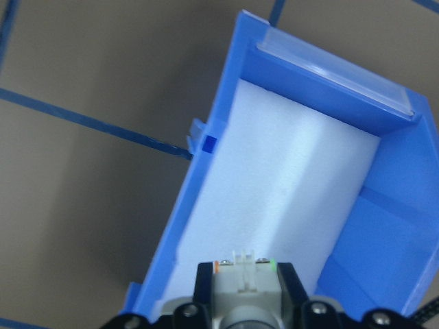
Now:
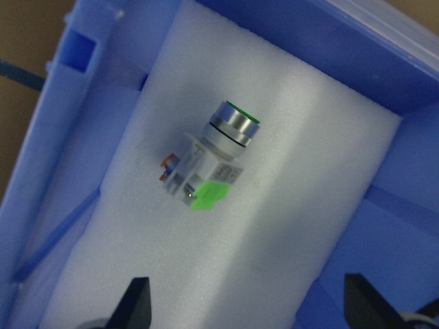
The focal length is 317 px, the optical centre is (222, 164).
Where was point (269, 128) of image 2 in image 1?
[290, 154]
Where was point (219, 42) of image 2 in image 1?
[253, 101]
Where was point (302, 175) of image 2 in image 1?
[315, 183]
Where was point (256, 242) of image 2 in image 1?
[286, 232]
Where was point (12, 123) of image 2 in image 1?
[121, 165]
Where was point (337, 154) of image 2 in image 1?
[338, 167]
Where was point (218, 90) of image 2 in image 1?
[255, 132]
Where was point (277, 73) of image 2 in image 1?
[293, 117]
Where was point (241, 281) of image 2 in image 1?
[277, 260]
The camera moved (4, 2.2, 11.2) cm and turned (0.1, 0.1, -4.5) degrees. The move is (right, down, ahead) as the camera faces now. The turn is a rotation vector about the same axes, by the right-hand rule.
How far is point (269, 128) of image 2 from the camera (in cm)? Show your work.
In image 1: (290, 154)
Lens distortion: small
Without the rotation = (290, 154) rotated by (-0.1, -0.1, 4.5) degrees = (290, 160)
Disparity in y = 160 - 128 = 32 px
Pixels from centre = 160 - 164 = -4 px
Depth = (focal length * move down - pixels from centre * move ahead) / disparity = (317 * 2.2 - (-4) * 11.2) / 32 = (697.4 - (-44.8)) / 32 = 742.2 / 32 = 23.2 cm
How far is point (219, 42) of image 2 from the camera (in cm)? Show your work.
In image 1: (253, 101)
Lens distortion: small
Without the rotation = (253, 101) rotated by (-0.1, -0.1, 4.5) degrees = (257, 104)
Disparity in y = 104 - 42 = 62 px
Pixels from centre = 104 - 164 = -60 px
Depth = (focal length * move down - pixels from centre * move ahead) / disparity = (317 * 2.2 - (-60) * 11.2) / 62 = (697.4 - (-672)) / 62 = 1369.4 / 62 = 22.1 cm
